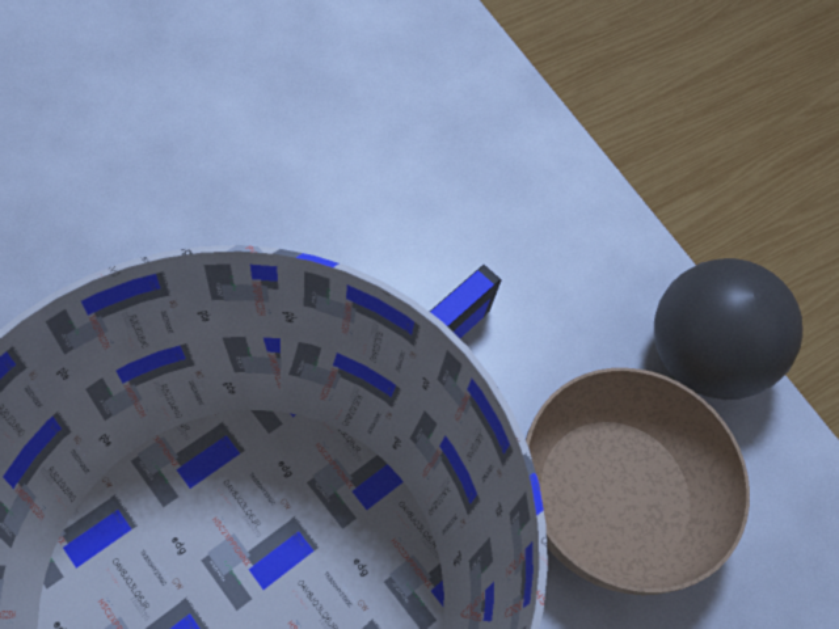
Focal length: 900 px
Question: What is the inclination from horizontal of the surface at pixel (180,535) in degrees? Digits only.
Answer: 0

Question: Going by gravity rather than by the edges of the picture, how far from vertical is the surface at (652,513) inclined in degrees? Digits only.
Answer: 90

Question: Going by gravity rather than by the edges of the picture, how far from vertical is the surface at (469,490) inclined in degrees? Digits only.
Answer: 8

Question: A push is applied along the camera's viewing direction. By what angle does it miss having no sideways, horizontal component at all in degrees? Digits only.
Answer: 28

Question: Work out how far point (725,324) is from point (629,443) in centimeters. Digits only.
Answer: 7

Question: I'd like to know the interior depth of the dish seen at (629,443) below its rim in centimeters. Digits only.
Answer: 3

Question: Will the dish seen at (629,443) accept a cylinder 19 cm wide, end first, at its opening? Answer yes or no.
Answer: No

